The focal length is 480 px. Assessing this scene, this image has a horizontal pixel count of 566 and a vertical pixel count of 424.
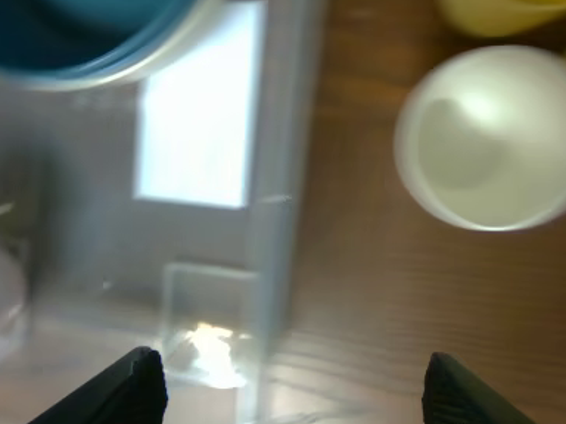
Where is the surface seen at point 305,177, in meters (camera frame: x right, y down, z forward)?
(0.014, -0.021, 0.291)

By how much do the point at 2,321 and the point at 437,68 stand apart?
0.31 m

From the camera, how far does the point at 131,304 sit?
1.031ft

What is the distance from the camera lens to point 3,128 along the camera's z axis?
31.7 centimetres

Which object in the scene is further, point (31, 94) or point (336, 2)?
point (31, 94)

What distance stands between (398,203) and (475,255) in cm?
5.4

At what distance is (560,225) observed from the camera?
0.27 meters

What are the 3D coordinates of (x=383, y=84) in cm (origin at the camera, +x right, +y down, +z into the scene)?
(5.9, -7.5, 28.0)

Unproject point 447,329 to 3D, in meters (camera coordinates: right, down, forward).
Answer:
(0.100, 0.071, 0.287)

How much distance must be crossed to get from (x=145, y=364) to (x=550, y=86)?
0.20 m

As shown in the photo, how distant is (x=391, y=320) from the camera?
0.29m

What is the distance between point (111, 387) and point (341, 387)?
25.1cm

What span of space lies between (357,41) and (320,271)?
13.9cm

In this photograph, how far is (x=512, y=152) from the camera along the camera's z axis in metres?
0.27

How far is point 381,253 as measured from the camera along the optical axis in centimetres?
28.9

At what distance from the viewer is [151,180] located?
30.3cm

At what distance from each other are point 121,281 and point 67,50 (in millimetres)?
145

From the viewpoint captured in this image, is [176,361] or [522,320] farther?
[176,361]

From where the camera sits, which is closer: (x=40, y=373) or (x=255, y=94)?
(x=255, y=94)

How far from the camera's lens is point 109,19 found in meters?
0.27

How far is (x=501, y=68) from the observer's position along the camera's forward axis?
20.1 cm
